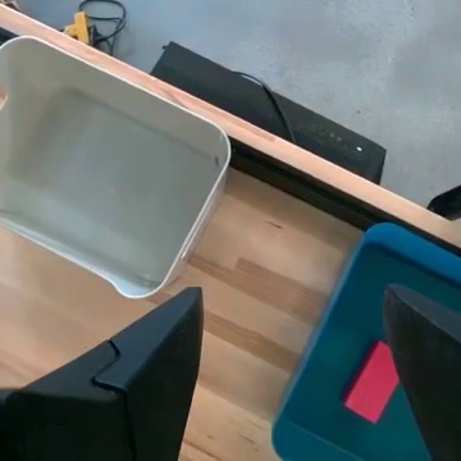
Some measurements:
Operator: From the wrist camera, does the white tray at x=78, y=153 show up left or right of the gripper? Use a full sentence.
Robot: For alignment with the white tray at x=78, y=153, the direction of travel is left.
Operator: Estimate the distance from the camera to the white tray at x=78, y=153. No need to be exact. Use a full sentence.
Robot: In this image, the depth of the white tray at x=78, y=153 is roughly 38 cm.
